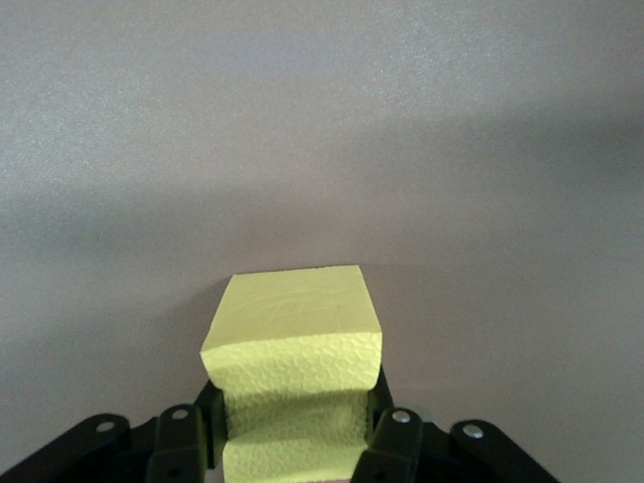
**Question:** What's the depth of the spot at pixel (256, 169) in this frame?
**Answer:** That's 170 mm.

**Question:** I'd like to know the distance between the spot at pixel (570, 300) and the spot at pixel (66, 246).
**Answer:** It comes to 242 mm.

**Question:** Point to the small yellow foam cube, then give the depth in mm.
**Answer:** (293, 366), 129 mm

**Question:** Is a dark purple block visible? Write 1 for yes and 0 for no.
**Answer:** 0

